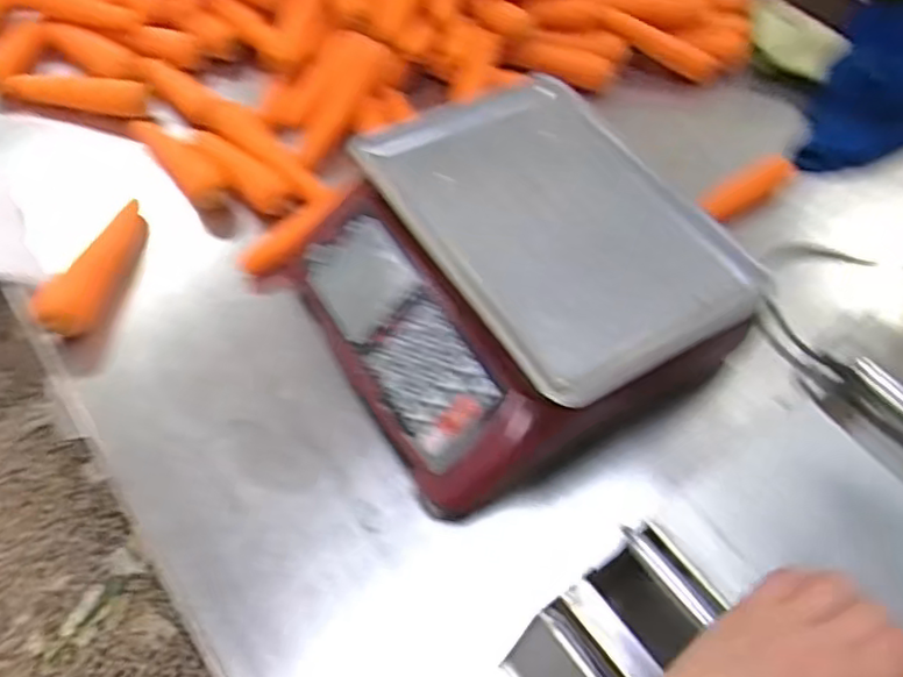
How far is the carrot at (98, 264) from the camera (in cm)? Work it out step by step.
Edges: (39, 324), (147, 223)
Physical size ≈ 14.8 cm
Size in pixels = √((147 − 39)² + (324 − 223)²) = 148 px
Focal length ≈ 740 px
Depth = focal length × physical size ÷ size in pixels = 740 × 14.8 ÷ 148 = 74.0 cm
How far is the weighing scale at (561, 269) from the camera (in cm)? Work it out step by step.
Edges: (368, 413), (711, 217)
Physical size ≈ 37.1 cm
Size in pixels = √((711 − 368)² + (413 − 217)²) = 395 px
Depth = focal length × physical size ÷ size in pixels = 740 × 37.1 ÷ 395 = 69.5 cm
